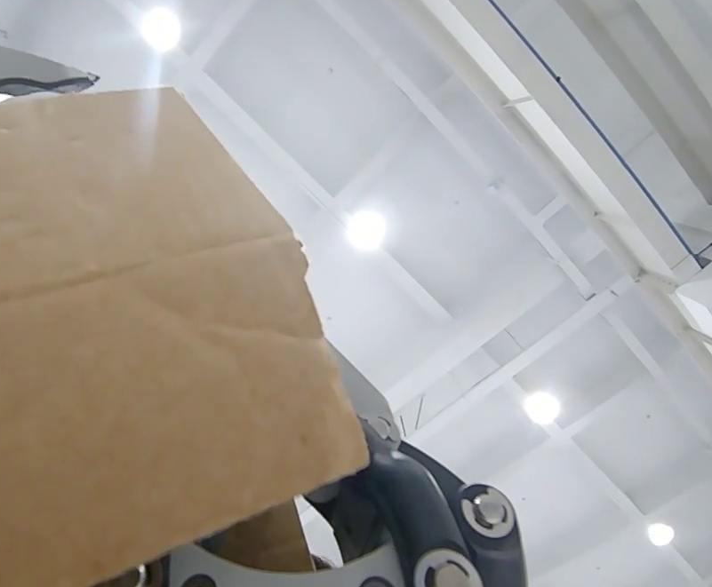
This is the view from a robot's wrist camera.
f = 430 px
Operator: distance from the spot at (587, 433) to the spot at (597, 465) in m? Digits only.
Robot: 0.58
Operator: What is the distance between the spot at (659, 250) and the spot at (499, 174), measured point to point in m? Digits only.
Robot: 2.12
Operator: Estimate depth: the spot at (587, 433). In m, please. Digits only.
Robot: 6.77
